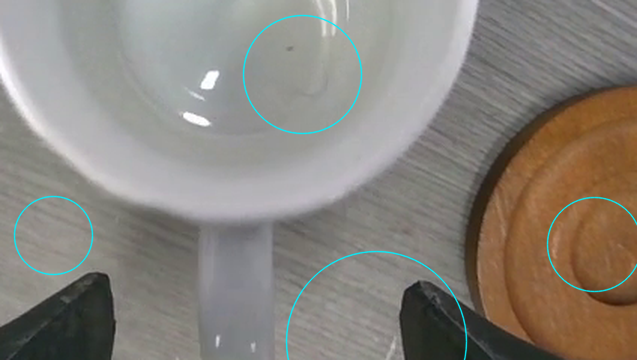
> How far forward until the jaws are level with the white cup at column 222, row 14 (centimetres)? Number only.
9.1
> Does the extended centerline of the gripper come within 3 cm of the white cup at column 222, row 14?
yes
